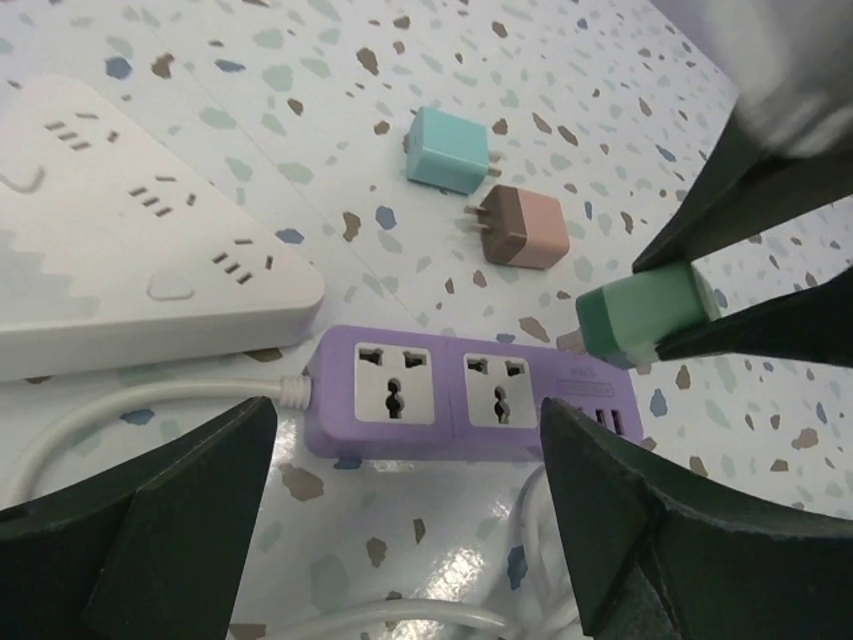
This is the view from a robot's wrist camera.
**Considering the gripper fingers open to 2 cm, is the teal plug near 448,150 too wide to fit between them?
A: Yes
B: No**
A

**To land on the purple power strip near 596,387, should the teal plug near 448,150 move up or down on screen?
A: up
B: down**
B

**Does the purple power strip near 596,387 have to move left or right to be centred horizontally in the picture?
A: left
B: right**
A

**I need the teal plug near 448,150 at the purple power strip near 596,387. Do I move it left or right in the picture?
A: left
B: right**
B

